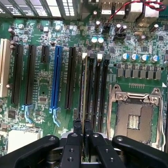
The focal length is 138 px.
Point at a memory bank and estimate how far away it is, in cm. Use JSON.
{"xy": [97, 88], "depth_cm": 19.8}
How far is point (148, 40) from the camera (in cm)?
19.6
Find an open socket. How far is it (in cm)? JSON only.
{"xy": [136, 117], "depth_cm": 19.5}
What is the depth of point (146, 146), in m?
0.091
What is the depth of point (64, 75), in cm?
20.6
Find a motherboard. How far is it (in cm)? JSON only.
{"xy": [43, 80], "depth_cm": 20.9}
